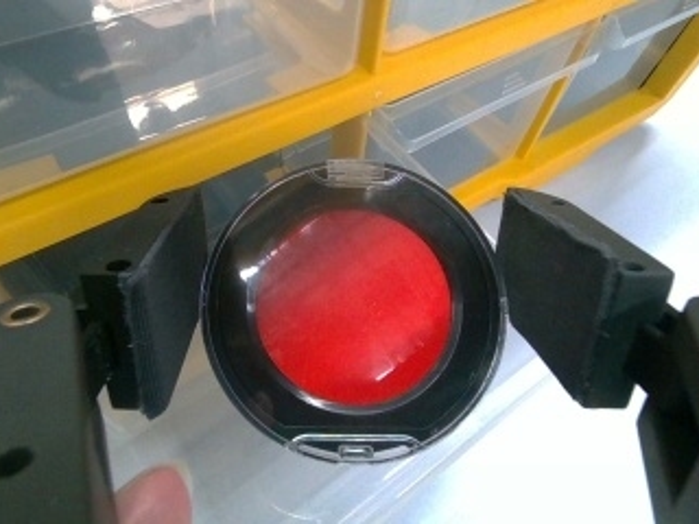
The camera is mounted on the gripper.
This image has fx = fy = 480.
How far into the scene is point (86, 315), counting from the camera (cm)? 7.5 cm
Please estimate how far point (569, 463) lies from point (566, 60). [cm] 16.8 cm
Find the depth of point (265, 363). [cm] 8.6 cm
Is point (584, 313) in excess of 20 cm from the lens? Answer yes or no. No
